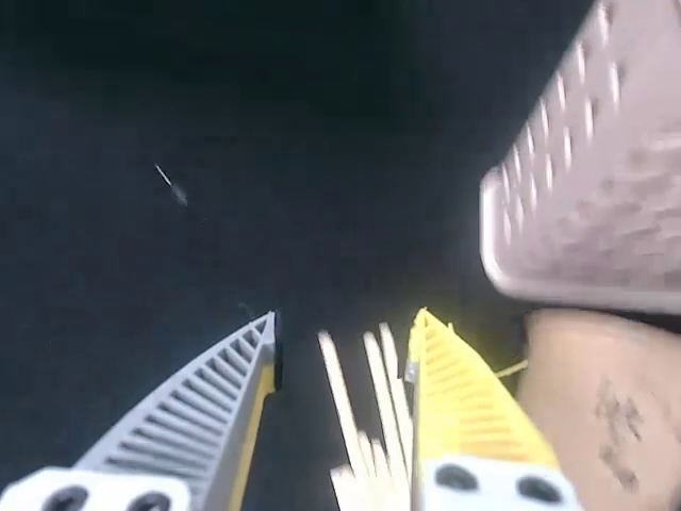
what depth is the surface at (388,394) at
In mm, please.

220 millimetres

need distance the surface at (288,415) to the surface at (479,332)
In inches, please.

3.8 inches

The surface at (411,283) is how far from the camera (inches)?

9.5 inches

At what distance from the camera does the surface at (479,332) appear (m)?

0.232 metres

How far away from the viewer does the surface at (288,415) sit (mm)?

216 millimetres

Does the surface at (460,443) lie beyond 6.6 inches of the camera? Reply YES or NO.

NO

